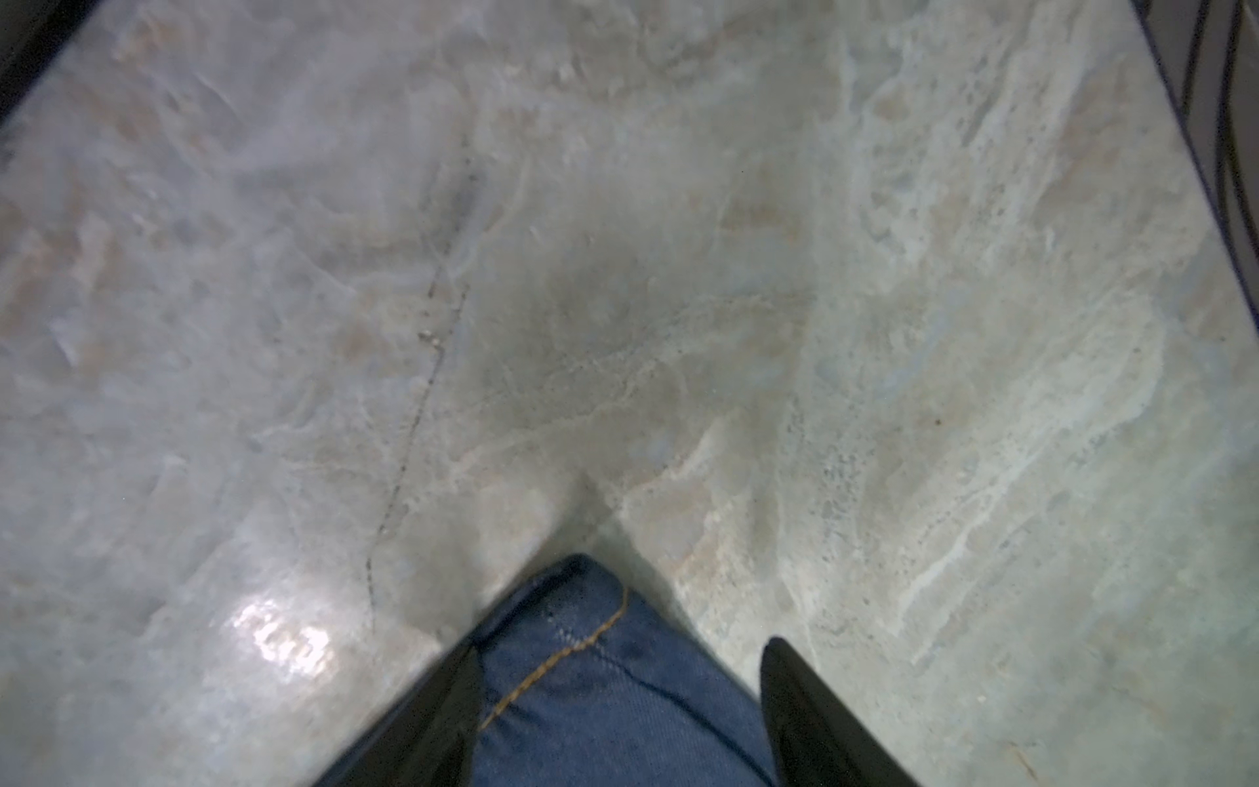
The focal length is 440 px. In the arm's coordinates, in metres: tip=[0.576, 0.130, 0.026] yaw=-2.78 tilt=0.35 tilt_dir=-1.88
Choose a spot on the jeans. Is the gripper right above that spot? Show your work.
Jeans: pixel (610, 706)
Where the gripper would land: (615, 625)
Gap right in the picture ≈ -0.001 m
Gap up in the picture ≈ -0.020 m
Picture right, in the arm's axes = (cos(yaw), sin(yaw)) = (cos(-2.78), sin(-2.78)) = (-0.935, -0.354)
Picture up, in the arm's axes = (-sin(yaw), cos(yaw)) = (0.354, -0.935)
Move = gap right × picture right + gap up × picture up = -0.001 × (-0.935, -0.354) + (-0.020) × (0.354, -0.935) = (-0.006, 0.019) m
Target = tip + move = (0.576, 0.130) + (-0.006, 0.019) = (0.570, 0.149) m
Length of the move = √((-0.006)² + 0.019²) = 0.01992 m
Lined up (within 0.02 m)? 0.01992 < 0.02, so yes
